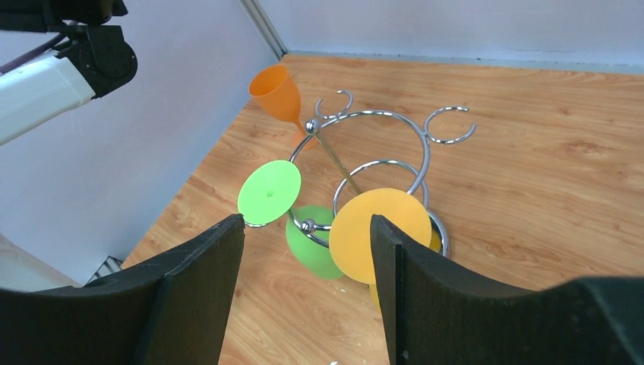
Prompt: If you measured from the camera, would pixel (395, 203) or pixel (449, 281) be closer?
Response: pixel (449, 281)

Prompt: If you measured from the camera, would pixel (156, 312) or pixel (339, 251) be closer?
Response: pixel (156, 312)

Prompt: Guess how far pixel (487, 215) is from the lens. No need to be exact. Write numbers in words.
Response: eighteen inches

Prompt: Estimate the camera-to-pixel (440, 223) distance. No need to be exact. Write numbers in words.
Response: nineteen inches

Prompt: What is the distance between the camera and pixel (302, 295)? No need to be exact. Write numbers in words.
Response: twenty-one inches

